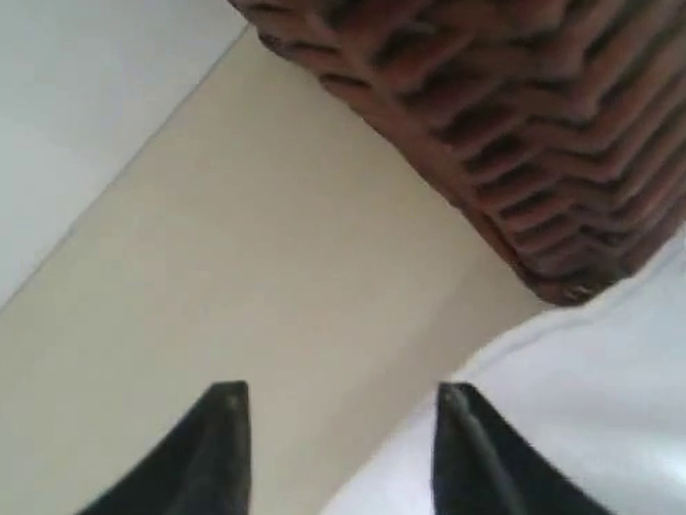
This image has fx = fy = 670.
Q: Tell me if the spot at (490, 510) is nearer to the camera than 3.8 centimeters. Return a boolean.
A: false
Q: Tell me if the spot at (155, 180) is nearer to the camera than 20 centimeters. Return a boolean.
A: false
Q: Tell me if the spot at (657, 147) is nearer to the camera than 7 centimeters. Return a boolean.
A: false
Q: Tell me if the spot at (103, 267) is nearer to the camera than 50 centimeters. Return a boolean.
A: true
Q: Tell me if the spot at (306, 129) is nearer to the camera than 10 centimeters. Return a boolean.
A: false
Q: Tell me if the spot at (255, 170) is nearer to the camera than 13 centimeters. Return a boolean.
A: false
